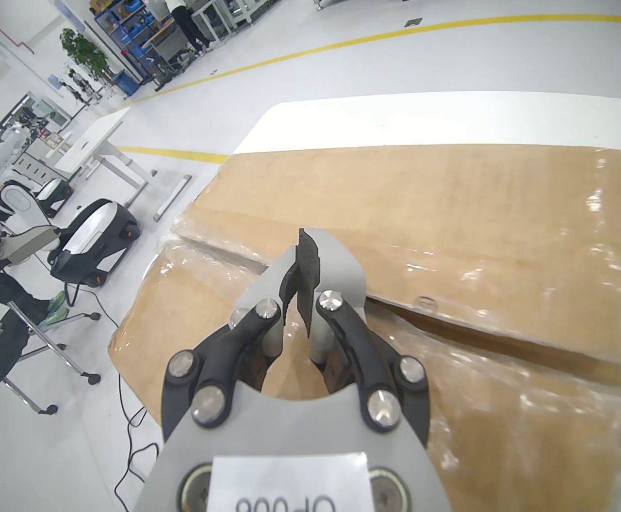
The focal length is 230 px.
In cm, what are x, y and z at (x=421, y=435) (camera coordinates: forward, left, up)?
(5.6, -3.2, -4.7)

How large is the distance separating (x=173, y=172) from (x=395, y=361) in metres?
2.52

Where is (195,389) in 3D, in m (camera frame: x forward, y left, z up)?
(0.067, 0.030, -0.041)

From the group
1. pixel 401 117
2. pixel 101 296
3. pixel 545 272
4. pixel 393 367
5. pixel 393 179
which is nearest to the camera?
pixel 393 367

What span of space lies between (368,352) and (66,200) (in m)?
4.77

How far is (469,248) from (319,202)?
0.10 m

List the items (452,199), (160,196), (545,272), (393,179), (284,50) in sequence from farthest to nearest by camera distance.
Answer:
(284,50), (160,196), (393,179), (452,199), (545,272)

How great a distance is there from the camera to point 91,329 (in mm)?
1566

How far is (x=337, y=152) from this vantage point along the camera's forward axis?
0.19 metres

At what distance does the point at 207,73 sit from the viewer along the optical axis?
330.2 centimetres

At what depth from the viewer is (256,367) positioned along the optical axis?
0.08m

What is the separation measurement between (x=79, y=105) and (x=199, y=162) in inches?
223.28

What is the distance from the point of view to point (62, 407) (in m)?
1.34

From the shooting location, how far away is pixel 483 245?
11.2cm

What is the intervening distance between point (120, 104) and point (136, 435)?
6473 mm

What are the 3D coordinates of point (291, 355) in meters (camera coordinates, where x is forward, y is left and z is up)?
(0.128, 0.004, -0.058)

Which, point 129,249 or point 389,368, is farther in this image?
point 129,249

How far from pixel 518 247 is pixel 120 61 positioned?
7301 mm

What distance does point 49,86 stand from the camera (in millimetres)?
4453

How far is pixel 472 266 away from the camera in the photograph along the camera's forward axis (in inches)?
4.36

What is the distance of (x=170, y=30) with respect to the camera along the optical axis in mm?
3939

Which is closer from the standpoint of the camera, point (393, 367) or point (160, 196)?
point (393, 367)

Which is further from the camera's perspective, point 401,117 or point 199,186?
point 199,186
